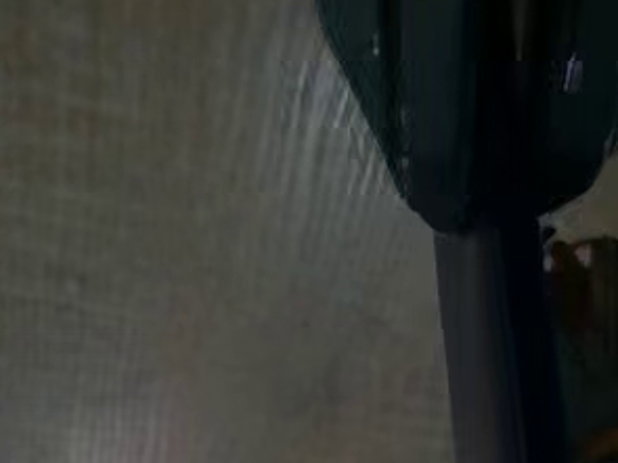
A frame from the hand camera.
closer to camera: the keys at <608, 422> or the point at <21, 210>?
Answer:
Depth-wise, of the keys at <608, 422> and the point at <21, 210>, the nearer is the keys at <608, 422>.
Is the distance from the camera to the point at <552, 32> greater than the distance to the point at <204, 208>? Yes or no?
Answer:
no
Taking depth into account, what's the distance between the point at <204, 208> and the keys at <608, 422>, in cm? No need to be exact.
Answer:
The distance of the point at <204, 208> from the keys at <608, 422> is about 10 centimetres.
Any idea how far the point at <21, 210> is from the point at <122, 265>, in cm? No need to be exact.
Answer:
distance from the point at <21, 210> to the point at <122, 265> is roughly 2 centimetres
